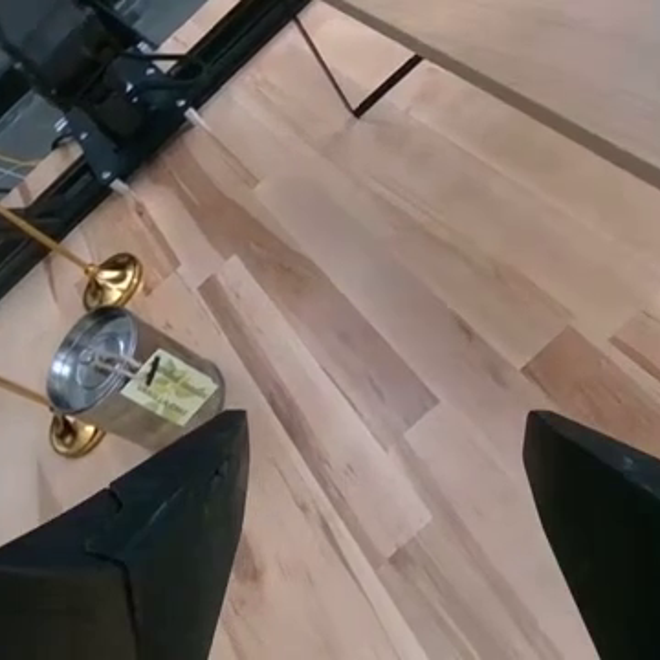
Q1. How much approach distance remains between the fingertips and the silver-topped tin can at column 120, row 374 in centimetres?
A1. 23.0 centimeters

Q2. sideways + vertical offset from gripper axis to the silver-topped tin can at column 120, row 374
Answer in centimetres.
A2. 14.5 centimeters left / 9.5 centimeters down

